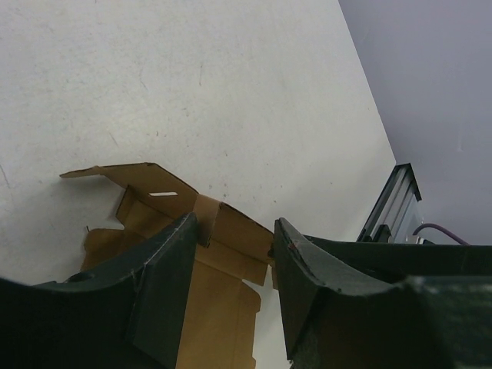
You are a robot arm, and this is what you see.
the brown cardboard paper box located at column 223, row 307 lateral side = left
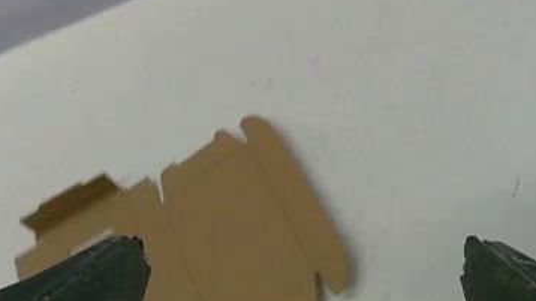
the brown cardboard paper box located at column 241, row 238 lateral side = left
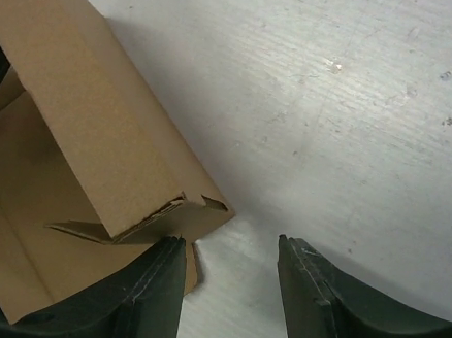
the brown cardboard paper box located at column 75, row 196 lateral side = left
